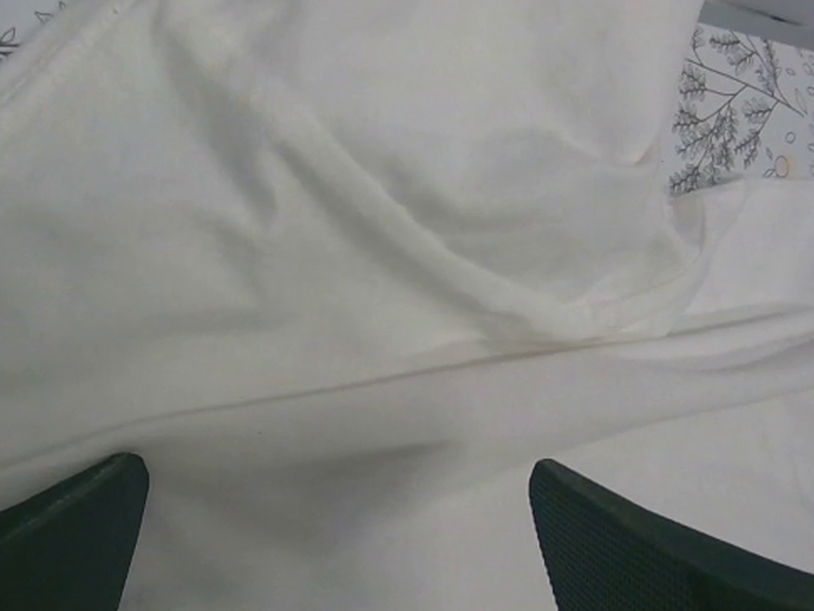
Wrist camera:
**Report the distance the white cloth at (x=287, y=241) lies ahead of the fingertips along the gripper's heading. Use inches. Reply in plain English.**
Around 2.2 in to go.

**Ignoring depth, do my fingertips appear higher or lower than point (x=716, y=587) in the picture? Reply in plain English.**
In the picture, the fingertips appear higher than point (x=716, y=587).

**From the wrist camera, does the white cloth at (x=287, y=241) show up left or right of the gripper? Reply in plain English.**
Left, I think.

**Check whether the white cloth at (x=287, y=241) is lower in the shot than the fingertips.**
No.

